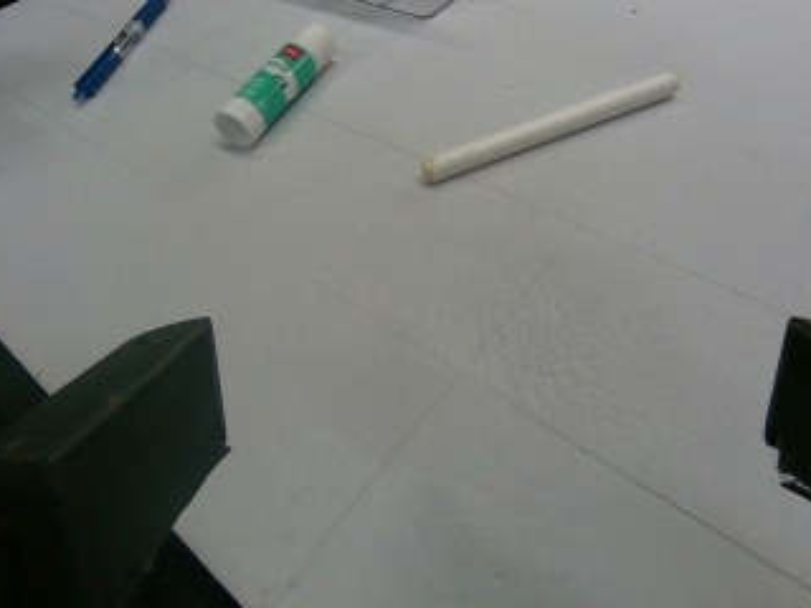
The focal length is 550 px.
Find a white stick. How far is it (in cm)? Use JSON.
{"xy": [553, 130], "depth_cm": 28.6}
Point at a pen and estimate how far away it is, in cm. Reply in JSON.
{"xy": [122, 46], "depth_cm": 40.1}
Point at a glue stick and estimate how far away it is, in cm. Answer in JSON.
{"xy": [274, 84], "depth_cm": 32.1}
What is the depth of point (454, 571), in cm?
17.7
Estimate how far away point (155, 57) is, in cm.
39.9
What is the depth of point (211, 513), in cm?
19.8
